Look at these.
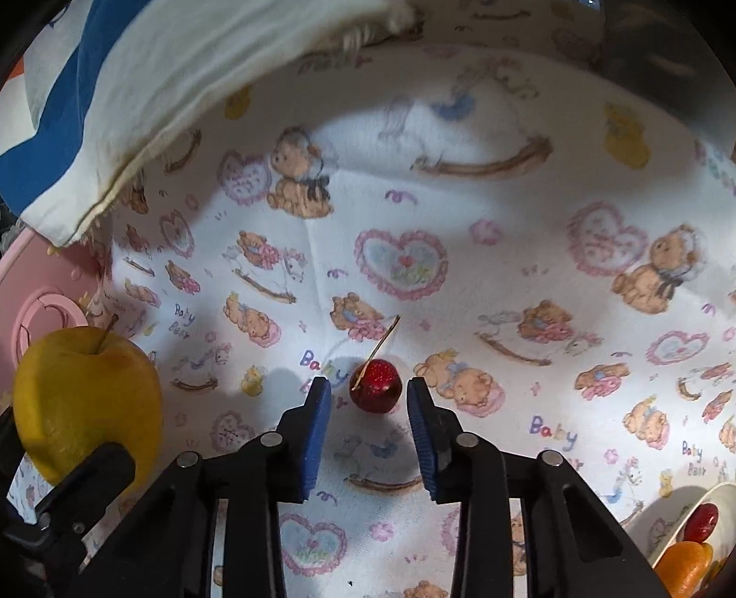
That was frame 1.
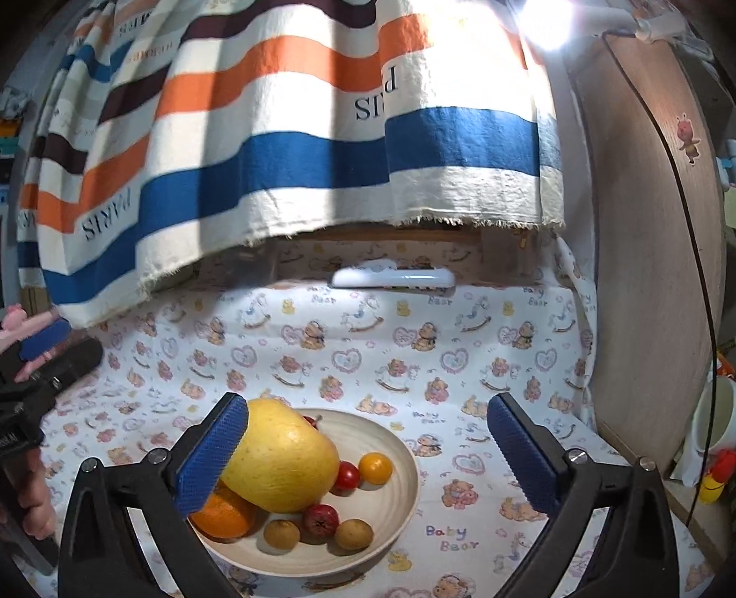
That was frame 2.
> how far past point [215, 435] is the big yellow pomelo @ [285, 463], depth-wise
The big yellow pomelo @ [285, 463] is farther from the camera than point [215, 435] by 0.068 m.
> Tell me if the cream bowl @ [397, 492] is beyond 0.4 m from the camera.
nope
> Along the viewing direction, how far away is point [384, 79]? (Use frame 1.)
The distance between the camera and point [384, 79] comes out to 0.063 m.
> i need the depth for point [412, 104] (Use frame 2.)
The camera depth at point [412, 104] is 0.235 m.
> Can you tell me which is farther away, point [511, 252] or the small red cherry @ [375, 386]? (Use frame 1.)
Measured from the camera, the farther of point [511, 252] and the small red cherry @ [375, 386] is the small red cherry @ [375, 386].
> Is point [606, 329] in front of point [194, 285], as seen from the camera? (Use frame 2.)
yep
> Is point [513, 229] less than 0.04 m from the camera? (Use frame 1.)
nope
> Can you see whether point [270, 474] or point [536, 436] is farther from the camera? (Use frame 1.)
In terms of distance to the camera, between point [270, 474] and point [536, 436] the larger belongs to point [536, 436].
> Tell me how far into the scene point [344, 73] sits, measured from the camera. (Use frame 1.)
The estimated depth of point [344, 73] from the camera is 0.067 m.
